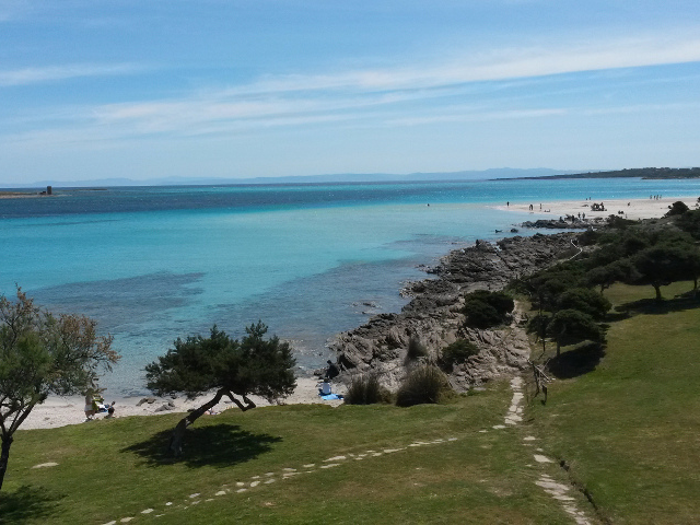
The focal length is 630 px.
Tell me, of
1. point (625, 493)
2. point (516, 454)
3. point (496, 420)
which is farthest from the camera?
point (496, 420)

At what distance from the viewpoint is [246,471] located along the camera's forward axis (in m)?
17.9

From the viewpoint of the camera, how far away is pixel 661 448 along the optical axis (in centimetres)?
1751

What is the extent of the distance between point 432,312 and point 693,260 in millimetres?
16647

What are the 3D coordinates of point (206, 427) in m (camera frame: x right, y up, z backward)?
(-5.23, -5.99, -22.75)

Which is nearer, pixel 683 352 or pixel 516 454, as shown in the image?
pixel 516 454

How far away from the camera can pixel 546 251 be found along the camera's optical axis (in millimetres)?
74589

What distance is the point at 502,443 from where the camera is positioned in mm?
19668

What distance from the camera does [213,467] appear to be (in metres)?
18.5

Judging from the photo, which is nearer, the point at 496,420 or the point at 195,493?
the point at 195,493

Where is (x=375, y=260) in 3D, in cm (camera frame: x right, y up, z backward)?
(320, 19, -7879)

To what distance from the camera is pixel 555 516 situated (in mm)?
14092

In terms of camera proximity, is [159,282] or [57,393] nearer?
[57,393]

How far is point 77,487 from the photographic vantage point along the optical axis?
17426 millimetres

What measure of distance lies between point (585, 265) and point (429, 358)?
62.0 ft

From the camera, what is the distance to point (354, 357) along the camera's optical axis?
34297mm

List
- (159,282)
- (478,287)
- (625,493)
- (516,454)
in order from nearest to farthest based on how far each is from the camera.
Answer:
(625,493)
(516,454)
(478,287)
(159,282)

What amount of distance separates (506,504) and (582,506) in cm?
172

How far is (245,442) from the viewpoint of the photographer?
824 inches

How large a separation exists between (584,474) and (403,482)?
4.68 meters

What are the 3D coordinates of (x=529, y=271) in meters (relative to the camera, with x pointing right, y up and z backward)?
(16.86, -0.88, -59.46)

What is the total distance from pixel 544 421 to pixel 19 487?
54.0 ft

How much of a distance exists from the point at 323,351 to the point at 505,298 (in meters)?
11.7
